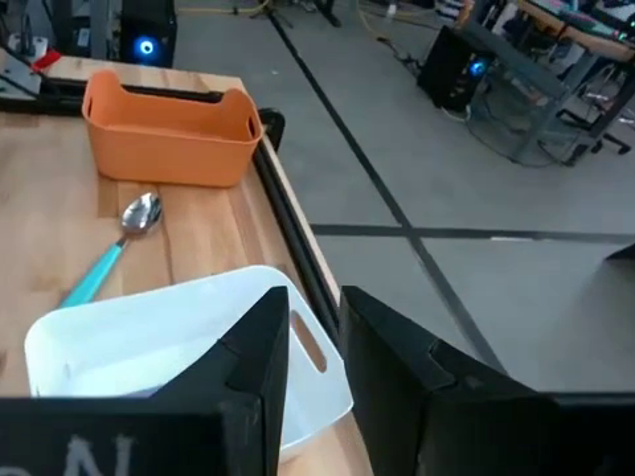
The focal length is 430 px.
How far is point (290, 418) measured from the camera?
333 millimetres

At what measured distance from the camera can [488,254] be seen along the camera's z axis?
2158 mm

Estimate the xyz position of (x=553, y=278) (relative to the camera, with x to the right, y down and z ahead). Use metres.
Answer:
(1.140, 0.195, 2.176)

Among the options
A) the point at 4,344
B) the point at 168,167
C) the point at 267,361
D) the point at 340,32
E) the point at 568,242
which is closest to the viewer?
the point at 267,361

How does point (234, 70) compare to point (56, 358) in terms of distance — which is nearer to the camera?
point (56, 358)

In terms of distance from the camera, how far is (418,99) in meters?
3.392

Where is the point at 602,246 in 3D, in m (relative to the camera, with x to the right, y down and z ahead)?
(1.604, 0.047, 2.551)

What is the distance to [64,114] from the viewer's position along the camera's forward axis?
0.548 m

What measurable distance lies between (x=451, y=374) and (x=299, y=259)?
1.380 ft

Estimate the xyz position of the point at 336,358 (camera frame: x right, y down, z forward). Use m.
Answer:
(0.013, 0.089, 0.321)

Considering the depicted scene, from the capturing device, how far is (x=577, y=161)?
338.8cm

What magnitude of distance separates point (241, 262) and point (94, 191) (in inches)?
7.44

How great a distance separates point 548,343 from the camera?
71.97 inches

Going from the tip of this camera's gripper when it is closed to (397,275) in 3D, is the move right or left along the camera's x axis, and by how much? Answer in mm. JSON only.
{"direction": "right", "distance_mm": 329}

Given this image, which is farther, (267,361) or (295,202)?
(295,202)

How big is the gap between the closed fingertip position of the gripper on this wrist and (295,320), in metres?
0.262

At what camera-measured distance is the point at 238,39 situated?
327.9 centimetres

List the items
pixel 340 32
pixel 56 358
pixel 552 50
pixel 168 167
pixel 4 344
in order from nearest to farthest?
pixel 56 358 → pixel 4 344 → pixel 168 167 → pixel 552 50 → pixel 340 32

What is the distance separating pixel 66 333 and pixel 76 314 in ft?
0.059

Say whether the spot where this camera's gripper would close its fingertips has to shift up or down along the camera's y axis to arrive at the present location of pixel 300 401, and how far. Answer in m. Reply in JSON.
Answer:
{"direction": "down", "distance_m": 0.111}

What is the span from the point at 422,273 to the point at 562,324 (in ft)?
2.128

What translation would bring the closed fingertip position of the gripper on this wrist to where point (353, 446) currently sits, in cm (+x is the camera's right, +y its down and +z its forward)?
(2.8, 15.3, 24.6)

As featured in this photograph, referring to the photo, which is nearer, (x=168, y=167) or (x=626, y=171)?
(x=168, y=167)

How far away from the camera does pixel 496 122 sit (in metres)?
3.534

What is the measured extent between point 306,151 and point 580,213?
5.781ft

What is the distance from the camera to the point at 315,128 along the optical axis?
256.7 centimetres

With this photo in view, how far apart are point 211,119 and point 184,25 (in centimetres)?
309.6
